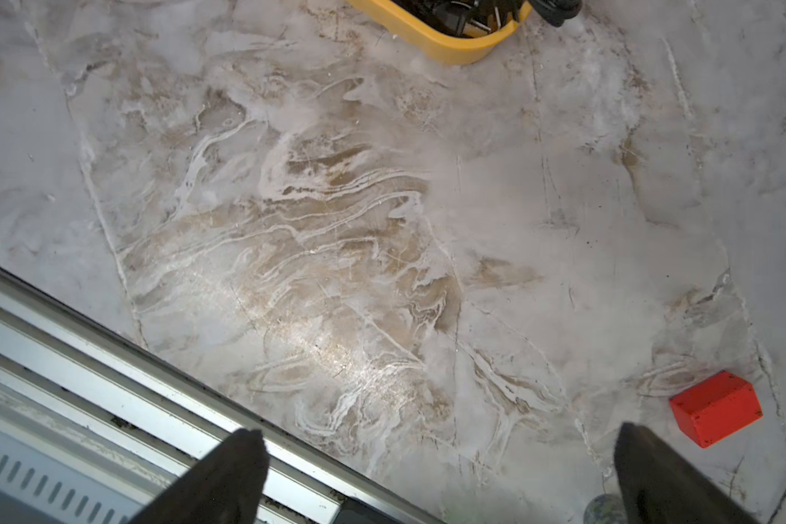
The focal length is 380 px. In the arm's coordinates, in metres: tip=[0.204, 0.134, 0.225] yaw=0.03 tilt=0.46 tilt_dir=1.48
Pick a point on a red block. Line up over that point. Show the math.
Red block: pixel (717, 407)
Spot straight below the gripper: (429, 298)
Offset right in the picture ≈ 0.232 m
Offset up in the picture ≈ -0.078 m
Picture right, in the arm's axes = (cos(yaw), sin(yaw)) = (cos(0.03), sin(0.03)) = (1.000, 0.030)
Picture up, in the arm's axes = (-sin(yaw), cos(yaw)) = (-0.030, 1.000)
Move = offset right × picture right + offset up × picture up = 0.232 × (1.000, 0.030) + (-0.078) × (-0.030, 1.000) = (0.234, -0.071) m
New position = tip + move = (0.204, 0.134) + (0.234, -0.071) = (0.438, 0.063) m
Distance to move = √(0.234² + (-0.071)²) = 0.245 m
Lined up before the move (within 0.02 m)? 0.245 ≥ 0.02, so no
